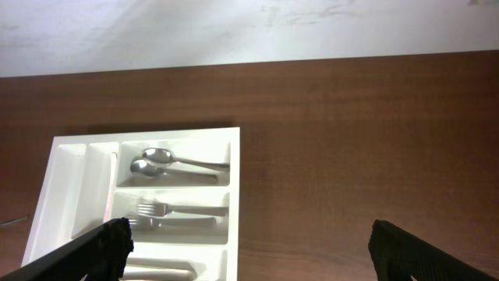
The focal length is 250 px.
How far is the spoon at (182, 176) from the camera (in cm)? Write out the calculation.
Real size: about 18.5 cm
Opposite edges: (130, 164), (213, 184)
Apparent size = sqrt((213 - 130)^2 + (184 - 164)^2) = 85 px
Depth = focal length * real size / apparent size = 250 * 18.5 / 85 = 54.4 cm
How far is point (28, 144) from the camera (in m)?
0.643
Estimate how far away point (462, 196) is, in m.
0.441
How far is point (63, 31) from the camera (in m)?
0.540
